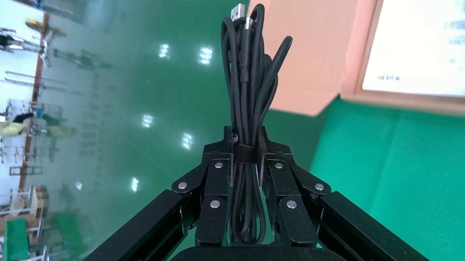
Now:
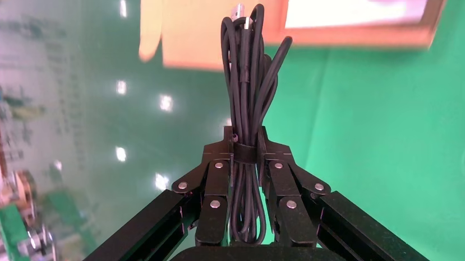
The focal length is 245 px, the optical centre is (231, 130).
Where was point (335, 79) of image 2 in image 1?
[404, 135]
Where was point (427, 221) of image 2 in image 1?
out of view
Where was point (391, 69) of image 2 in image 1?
[457, 132]
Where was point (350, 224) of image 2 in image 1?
on the gripper
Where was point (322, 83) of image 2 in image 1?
[392, 137]
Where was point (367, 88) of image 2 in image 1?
[435, 145]
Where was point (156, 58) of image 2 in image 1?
hidden
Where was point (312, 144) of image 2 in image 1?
[379, 187]
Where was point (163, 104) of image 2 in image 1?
hidden
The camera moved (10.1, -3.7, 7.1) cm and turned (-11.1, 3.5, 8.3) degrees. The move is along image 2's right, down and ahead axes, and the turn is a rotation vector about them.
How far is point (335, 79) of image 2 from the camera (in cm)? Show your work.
In image 1: (404, 135)
Lens distortion: small
Corrected for the turn = (404, 135) rotated by (11.1, -3.5, -8.3) degrees = (382, 64)
Parallax in x = 382 - 335 = 47 px
Pixels from centre = 382 - 231 = 151 px
Depth = (focal length × move right - pixels from centre × move ahead) / parallax = (245 × 10.1 - 151 × 7.1) / 47 = (2474.5 - 1072.1) / 47 = 1402.4 / 47 = 29.8 cm
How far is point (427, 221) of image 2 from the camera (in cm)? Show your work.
In image 1: out of view, so can't triangulate
Depth by eye ≈ 25.8 cm
